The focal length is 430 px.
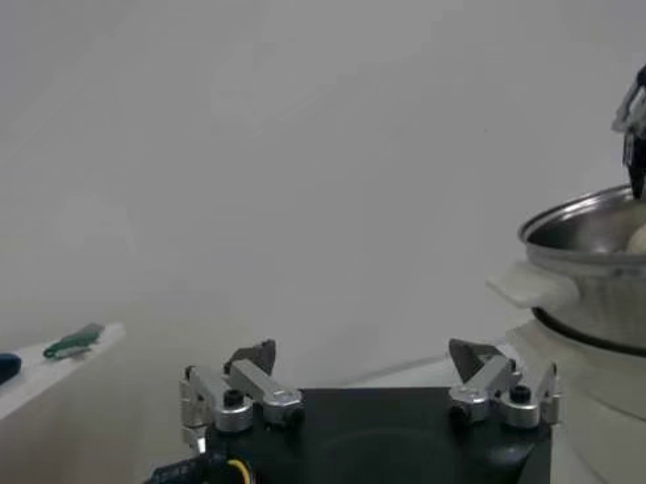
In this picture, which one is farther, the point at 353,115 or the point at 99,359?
the point at 99,359

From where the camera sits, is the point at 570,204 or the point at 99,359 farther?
the point at 99,359

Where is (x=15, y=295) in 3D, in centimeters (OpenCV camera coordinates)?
(-47.1, 8.2, 67.5)

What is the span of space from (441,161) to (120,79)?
47.4 cm

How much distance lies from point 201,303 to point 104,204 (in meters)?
0.20

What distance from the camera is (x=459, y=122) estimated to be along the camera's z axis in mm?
624

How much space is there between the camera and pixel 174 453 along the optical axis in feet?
2.38

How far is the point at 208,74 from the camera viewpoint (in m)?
0.62

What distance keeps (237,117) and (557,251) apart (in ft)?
1.54

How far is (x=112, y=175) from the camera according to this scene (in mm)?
642

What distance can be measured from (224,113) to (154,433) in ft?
1.73

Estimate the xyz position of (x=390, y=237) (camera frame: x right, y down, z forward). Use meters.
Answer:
(0.102, -0.007, 0.653)

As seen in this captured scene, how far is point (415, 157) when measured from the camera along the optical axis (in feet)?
2.08

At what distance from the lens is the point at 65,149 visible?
637 millimetres

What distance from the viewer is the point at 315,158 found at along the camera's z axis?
63.5 centimetres

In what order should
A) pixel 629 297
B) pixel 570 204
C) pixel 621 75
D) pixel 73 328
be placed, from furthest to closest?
pixel 73 328
pixel 621 75
pixel 570 204
pixel 629 297

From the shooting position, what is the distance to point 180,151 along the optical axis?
0.64 meters

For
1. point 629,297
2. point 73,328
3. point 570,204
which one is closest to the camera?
point 629,297

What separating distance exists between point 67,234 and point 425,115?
559 millimetres

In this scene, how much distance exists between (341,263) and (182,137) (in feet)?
0.97

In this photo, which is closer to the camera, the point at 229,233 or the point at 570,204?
the point at 570,204

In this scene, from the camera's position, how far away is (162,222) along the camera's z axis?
2.143ft

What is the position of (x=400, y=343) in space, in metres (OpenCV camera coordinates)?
(0.124, 0.162, 0.681)
